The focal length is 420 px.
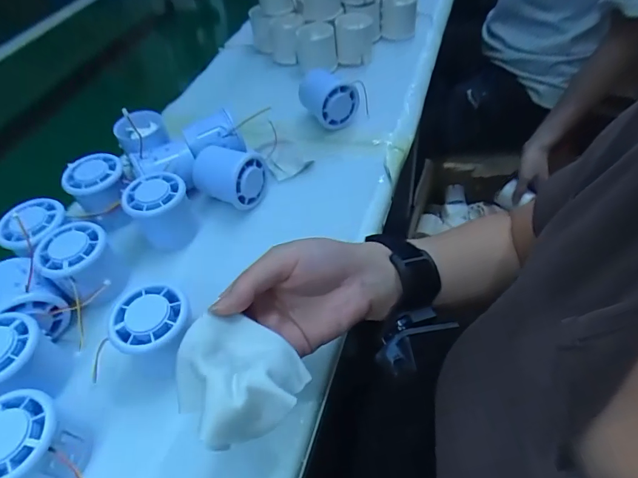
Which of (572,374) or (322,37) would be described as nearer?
(572,374)

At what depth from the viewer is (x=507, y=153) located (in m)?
0.949

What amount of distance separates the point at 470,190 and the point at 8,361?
1.052 meters

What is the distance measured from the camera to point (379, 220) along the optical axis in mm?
469

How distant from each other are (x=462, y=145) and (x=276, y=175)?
2.037 ft

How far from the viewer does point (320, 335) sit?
0.266 m

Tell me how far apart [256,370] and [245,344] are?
2.1 centimetres

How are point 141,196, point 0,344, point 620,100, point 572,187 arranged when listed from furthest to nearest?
point 620,100 > point 141,196 > point 0,344 > point 572,187

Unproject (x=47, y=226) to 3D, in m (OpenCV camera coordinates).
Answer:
(-0.234, -0.011, 0.361)

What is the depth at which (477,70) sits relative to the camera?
3.090 feet

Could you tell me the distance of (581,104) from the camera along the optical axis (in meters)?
0.741

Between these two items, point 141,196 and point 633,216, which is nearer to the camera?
point 633,216

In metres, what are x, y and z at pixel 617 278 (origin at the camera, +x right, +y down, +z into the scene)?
(0.129, 0.017, 0.181)

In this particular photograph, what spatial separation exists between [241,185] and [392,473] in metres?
0.369

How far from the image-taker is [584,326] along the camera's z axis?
0.170m

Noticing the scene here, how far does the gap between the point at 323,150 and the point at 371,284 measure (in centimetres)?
25.5

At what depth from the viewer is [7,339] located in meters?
0.293

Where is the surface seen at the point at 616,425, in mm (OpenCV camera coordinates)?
(113, 71, 158)

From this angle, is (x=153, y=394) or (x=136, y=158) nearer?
(x=153, y=394)

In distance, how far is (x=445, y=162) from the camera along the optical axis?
3.093ft

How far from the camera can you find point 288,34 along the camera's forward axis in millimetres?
598

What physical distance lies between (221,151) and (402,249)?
226 mm

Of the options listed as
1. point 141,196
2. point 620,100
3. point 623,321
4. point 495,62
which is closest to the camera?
point 623,321
